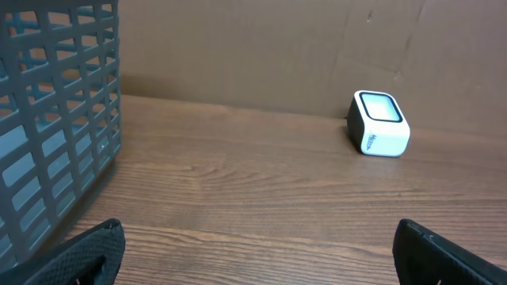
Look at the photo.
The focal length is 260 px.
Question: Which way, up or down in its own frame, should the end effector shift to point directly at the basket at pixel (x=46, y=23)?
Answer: up

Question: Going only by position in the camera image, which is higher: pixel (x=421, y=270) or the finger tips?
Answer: the finger tips

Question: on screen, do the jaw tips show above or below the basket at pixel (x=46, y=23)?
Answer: below

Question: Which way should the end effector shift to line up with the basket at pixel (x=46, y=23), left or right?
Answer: left

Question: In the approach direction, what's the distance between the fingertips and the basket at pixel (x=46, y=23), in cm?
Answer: 12.0 cm

